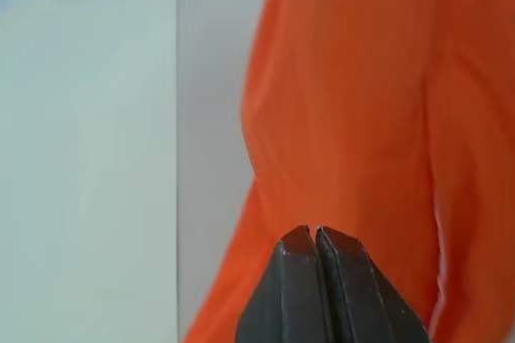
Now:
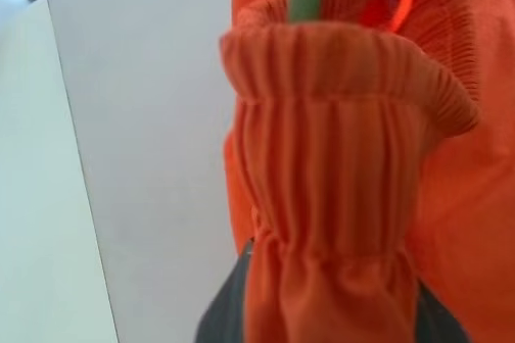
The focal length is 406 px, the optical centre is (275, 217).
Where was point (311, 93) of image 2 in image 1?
moved
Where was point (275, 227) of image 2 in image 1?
moved
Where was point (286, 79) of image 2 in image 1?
moved
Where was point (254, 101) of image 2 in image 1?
moved
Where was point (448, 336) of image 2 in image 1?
on the gripper
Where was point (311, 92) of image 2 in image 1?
moved
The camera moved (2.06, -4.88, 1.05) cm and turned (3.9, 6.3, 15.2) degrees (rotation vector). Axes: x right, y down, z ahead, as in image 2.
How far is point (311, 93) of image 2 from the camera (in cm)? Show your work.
Same point in image 1: it moved, so can't triangulate
Depth by eye: about 6.3 cm
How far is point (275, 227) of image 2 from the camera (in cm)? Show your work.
Same point in image 1: it moved, so can't triangulate
Depth by eye: about 6.5 cm
